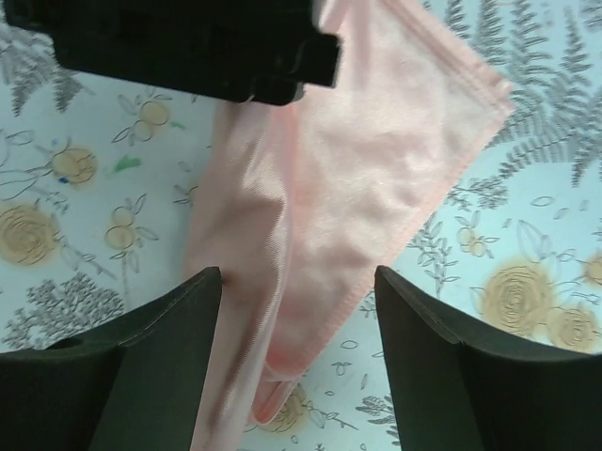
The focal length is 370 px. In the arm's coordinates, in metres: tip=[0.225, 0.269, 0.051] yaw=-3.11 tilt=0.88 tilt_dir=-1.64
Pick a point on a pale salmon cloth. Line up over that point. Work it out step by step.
Pale salmon cloth: at (318, 187)
Spot straight below the gripper: (290, 267)
Offset right in the image ~ 0.014 m
Offset up in the image ~ 0.041 m
Image right, in the arm's axes = (cos(yaw), sin(yaw)) = (cos(-3.11), sin(-3.11)) = (-1.000, -0.032)
Image up, in the arm's axes = (-sin(yaw), cos(yaw)) = (0.032, -1.000)
Move = offset right * image right + offset up * image up = 0.014 * (-1.000, -0.032) + 0.041 * (0.032, -1.000) = (-0.013, -0.041) m
Target = tip + move = (0.225, 0.269) + (-0.013, -0.041) = (0.212, 0.228) m
Distance to move = sqrt((-0.013)**2 + (-0.041)**2) = 0.043 m
Lined up already (within 0.02 m)? 0.043 >= 0.02, so no
